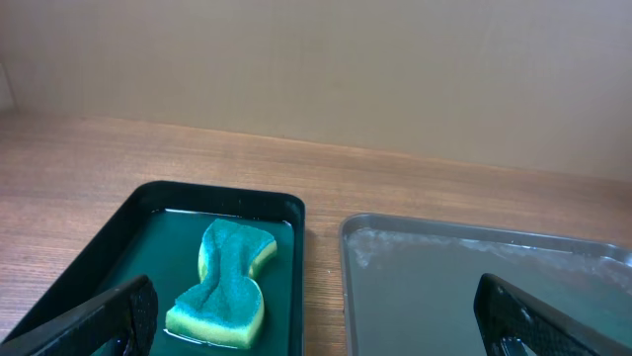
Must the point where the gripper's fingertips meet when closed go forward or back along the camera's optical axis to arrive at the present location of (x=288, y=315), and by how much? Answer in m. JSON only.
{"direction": "forward", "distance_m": 0.188}

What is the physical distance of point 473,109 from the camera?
594 mm

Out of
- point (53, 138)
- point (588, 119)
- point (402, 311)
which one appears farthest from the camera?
point (588, 119)

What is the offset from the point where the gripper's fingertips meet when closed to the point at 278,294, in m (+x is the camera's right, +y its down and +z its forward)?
(-0.035, 0.075, 0.206)

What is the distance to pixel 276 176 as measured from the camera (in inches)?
19.61

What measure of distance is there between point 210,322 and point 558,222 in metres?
0.521

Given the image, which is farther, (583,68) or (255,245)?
(583,68)

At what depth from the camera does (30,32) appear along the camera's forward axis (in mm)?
530

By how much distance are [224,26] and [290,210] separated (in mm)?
344

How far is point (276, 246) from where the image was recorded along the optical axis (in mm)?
354

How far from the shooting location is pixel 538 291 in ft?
1.155

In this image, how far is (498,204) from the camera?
0.515 meters

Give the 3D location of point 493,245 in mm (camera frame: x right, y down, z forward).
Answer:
(229, 87, 413)

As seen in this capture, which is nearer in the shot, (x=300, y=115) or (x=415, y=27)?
(x=415, y=27)

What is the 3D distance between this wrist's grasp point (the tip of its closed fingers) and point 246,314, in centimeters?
17.6

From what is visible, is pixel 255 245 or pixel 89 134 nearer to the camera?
pixel 255 245

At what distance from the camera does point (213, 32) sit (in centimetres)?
53.0

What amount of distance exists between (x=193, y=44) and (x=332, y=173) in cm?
32.1

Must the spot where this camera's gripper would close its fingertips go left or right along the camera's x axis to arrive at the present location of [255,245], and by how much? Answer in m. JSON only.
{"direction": "left", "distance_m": 0.059}

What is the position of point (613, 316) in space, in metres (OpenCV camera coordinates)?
(0.313, 0.145, 0.335)

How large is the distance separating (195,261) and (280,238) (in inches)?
3.71

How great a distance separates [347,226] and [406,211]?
0.117 m

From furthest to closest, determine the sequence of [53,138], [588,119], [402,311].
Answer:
[588,119], [53,138], [402,311]

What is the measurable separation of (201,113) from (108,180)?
0.224 m

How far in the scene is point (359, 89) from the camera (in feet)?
1.890

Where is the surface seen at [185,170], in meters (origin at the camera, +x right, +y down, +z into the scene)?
(-0.196, -0.012, 0.476)

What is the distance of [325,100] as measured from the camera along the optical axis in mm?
587
